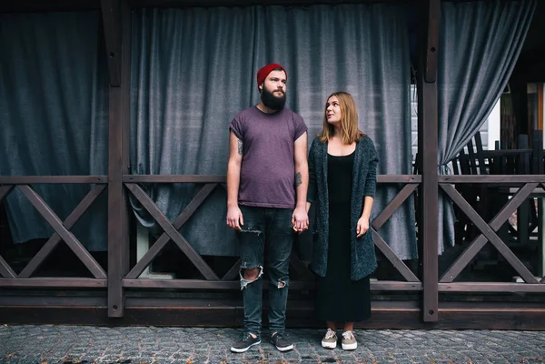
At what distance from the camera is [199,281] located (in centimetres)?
431

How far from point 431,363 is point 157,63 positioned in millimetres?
3234

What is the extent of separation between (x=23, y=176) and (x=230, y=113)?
1896 millimetres

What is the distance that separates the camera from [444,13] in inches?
170

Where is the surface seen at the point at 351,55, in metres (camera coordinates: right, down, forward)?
(0.68, -1.07, 4.37)

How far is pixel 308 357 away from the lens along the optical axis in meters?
3.68

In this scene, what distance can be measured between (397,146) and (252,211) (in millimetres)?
1433

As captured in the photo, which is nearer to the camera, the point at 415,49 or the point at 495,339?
the point at 495,339

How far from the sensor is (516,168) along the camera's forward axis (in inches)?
230

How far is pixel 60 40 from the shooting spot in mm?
4551

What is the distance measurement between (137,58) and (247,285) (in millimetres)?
2193

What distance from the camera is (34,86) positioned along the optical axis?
182 inches

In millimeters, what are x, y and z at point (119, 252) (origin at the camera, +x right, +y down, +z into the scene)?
(-1282, 590, 4293)

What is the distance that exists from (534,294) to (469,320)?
689 mm

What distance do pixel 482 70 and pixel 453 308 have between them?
2.00 meters

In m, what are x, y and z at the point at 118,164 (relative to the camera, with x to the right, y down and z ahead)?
(-1.29, -0.15, 4.29)

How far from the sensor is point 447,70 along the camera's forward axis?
14.1 ft

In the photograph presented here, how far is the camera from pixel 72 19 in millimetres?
4527

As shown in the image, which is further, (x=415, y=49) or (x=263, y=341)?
(x=415, y=49)

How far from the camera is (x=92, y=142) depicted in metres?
4.49
